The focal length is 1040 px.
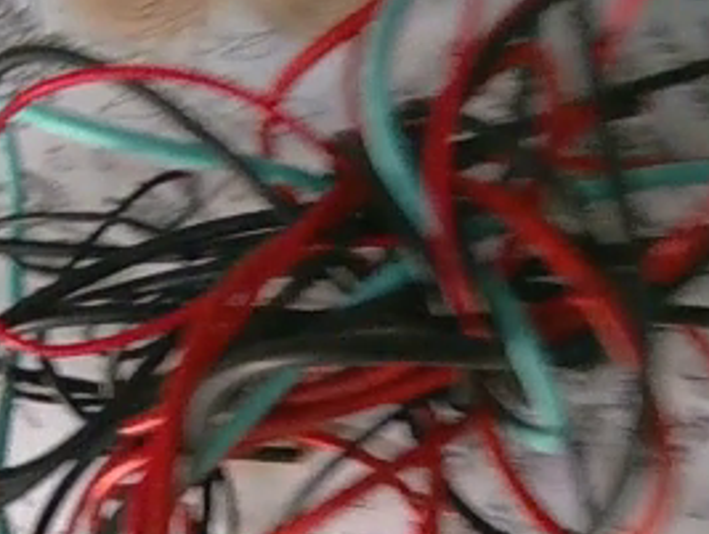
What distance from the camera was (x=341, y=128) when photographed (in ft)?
0.709

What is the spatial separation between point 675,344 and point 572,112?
0.048 meters

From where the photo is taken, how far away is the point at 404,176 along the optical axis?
173mm

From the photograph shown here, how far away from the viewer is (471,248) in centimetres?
17.4

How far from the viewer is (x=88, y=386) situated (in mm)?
218

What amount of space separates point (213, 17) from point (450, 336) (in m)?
0.096

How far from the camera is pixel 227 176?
0.220 metres

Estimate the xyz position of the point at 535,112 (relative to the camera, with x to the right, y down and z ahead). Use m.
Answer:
(0.034, -0.029, 0.198)

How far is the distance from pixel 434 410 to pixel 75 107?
10.4 centimetres

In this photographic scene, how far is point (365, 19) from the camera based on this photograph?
216 millimetres

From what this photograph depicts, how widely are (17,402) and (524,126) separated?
122 mm

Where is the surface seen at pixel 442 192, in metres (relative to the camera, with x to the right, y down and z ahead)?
(0.014, -0.012, 0.172)

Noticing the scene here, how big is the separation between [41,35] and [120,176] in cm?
3.9

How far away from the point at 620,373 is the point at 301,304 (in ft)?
0.207

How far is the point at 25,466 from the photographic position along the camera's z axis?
8.13 inches

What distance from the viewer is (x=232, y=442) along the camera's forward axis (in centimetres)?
17.7

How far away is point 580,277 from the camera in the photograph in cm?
17.3

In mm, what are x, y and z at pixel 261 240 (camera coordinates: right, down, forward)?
(-18, -5, 205)
